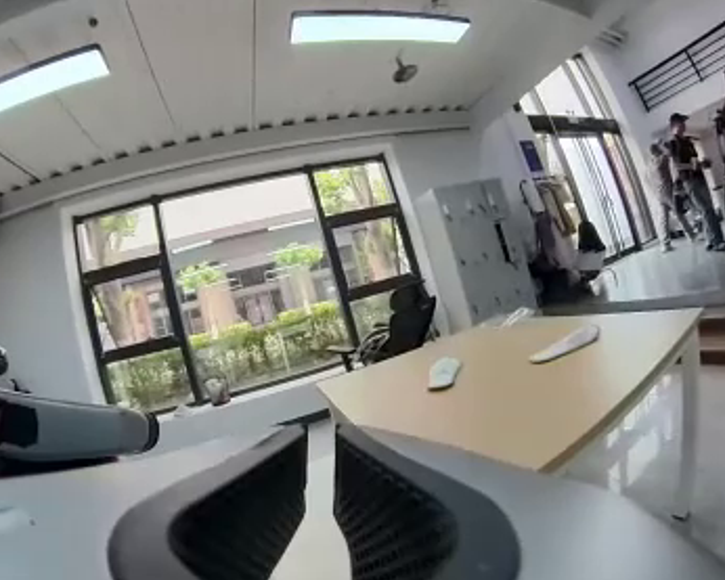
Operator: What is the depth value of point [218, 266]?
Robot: 281.5 centimeters.
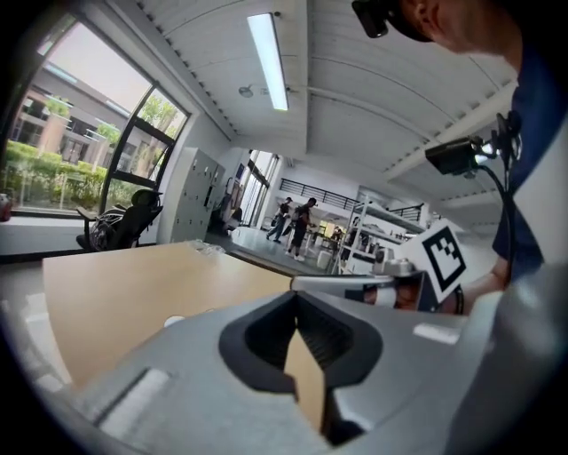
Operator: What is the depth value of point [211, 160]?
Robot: 207.2 centimeters.
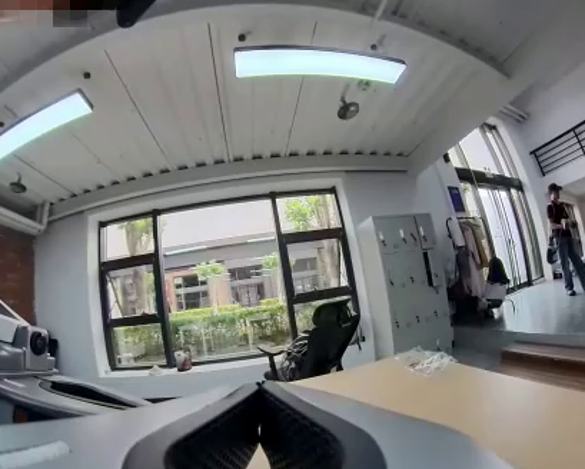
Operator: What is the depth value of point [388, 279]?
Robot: 216.3 centimeters.
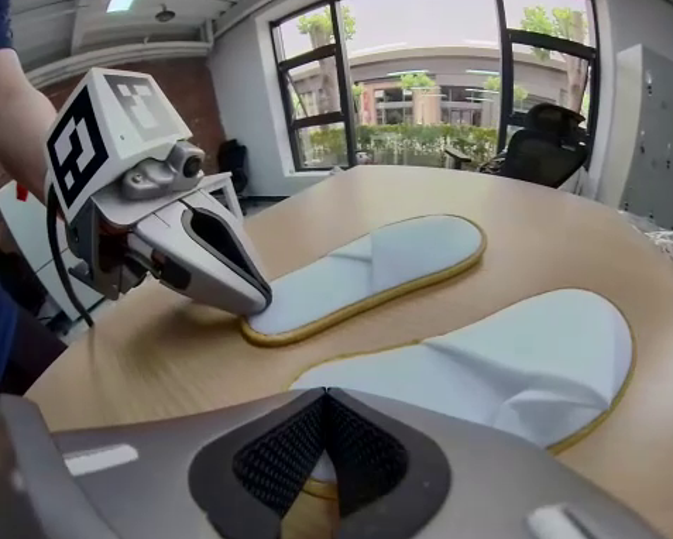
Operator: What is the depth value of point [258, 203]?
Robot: 313.4 centimeters.
